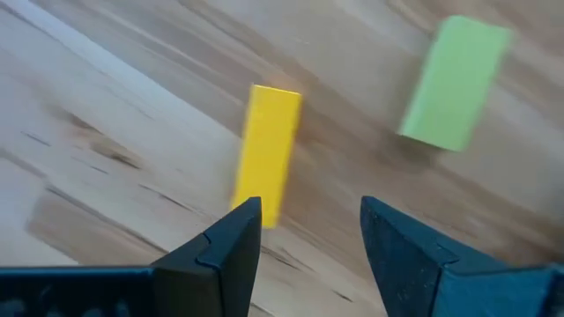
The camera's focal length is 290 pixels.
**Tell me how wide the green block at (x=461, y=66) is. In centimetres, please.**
approx. 3.3 cm

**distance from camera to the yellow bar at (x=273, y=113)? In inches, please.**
approx. 5.8 in

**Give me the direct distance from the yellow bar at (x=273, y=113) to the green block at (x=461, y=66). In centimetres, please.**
approx. 9.5 cm

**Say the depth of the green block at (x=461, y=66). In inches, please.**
approx. 5.5 in

